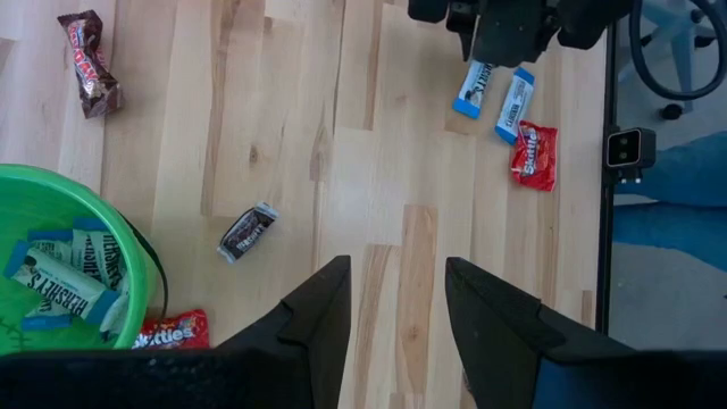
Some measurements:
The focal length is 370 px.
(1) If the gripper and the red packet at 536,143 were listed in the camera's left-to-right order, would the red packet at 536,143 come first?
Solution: no
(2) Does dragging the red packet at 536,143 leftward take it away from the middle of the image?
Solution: no
